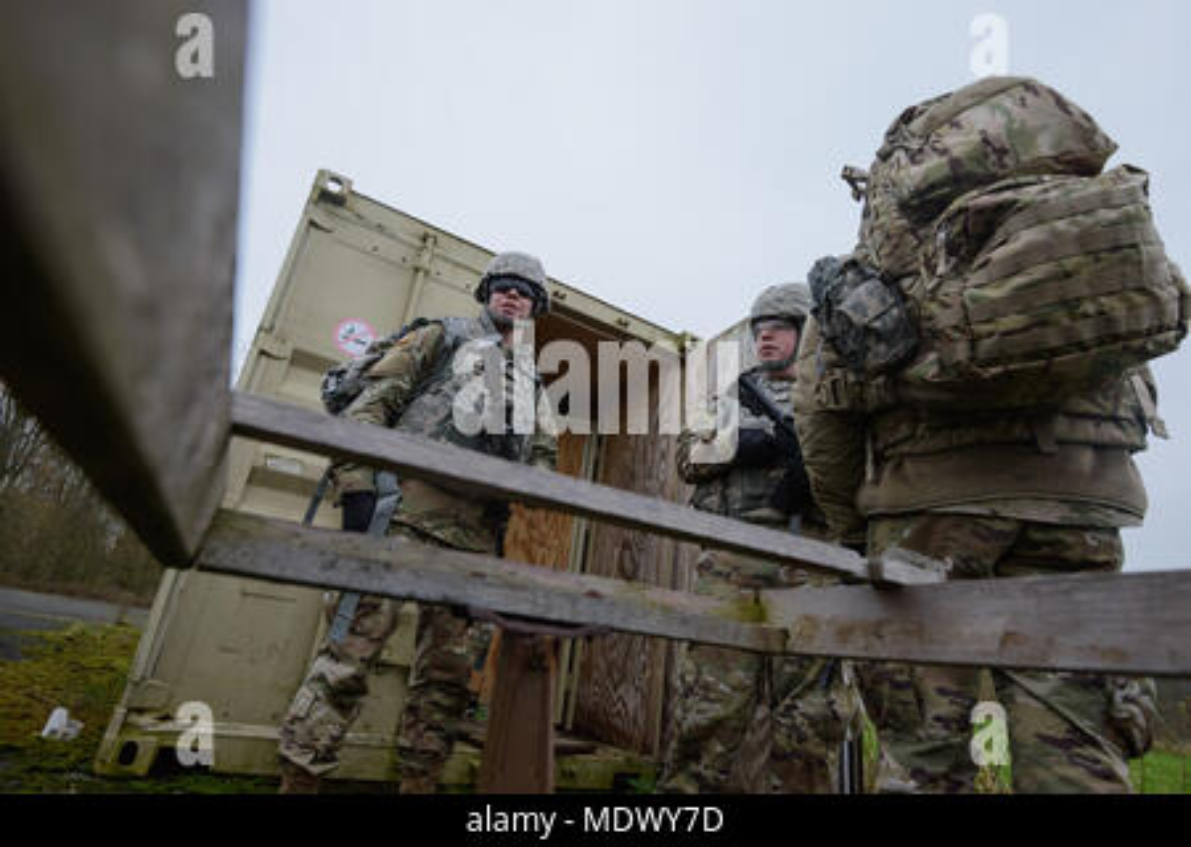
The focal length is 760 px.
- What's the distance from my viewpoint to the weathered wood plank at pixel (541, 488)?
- 121 centimeters
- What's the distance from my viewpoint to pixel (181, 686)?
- 244 centimeters
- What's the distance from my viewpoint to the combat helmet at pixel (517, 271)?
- 293 centimeters
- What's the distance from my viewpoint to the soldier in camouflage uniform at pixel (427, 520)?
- 245 centimeters
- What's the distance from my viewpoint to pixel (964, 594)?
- 130 centimeters
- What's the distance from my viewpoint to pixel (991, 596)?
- 128 centimeters
